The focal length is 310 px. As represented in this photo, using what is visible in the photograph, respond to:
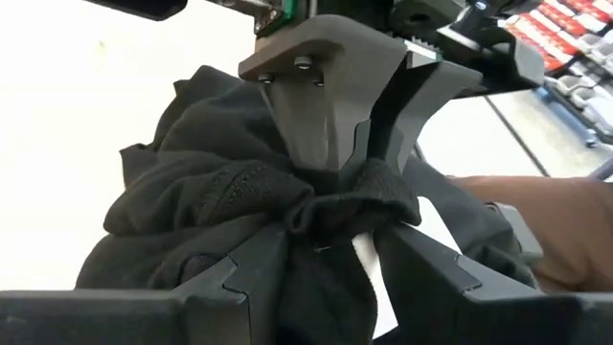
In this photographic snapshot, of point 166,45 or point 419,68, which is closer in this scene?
point 419,68

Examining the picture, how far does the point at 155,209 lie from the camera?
0.113 meters

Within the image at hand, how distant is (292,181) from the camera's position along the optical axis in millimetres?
96

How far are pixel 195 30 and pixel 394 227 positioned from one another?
31.1 cm

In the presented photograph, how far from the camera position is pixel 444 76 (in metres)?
0.103

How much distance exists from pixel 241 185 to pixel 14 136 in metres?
0.173

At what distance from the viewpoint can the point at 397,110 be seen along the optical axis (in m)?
0.104

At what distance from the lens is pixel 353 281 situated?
0.095 m

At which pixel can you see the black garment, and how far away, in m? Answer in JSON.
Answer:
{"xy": [220, 211], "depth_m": 0.102}

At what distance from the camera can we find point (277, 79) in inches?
4.00

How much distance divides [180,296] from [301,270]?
0.059m

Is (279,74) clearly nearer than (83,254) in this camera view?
Yes

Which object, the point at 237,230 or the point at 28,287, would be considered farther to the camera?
the point at 28,287

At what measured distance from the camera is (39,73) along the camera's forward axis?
21.3 centimetres

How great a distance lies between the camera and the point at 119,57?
0.824 ft

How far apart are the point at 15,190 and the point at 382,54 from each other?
0.197 m

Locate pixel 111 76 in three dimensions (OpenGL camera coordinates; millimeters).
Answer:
(-151, 76, -236)

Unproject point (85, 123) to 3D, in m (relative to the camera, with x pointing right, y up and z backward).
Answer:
(-0.147, 0.035, -0.203)
